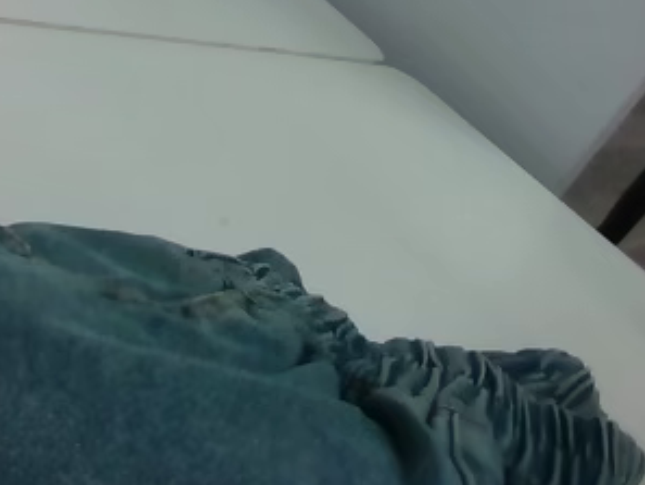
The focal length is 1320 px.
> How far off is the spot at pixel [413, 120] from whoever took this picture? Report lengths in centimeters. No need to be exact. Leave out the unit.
84
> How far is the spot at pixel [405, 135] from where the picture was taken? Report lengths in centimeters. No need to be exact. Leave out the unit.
80
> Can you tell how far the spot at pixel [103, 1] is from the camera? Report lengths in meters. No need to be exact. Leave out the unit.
0.69
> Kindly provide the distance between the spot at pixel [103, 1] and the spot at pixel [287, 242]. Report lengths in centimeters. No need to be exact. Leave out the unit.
20
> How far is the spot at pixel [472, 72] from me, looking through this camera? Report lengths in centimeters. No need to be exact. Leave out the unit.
97
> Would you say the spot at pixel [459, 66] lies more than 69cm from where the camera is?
Yes
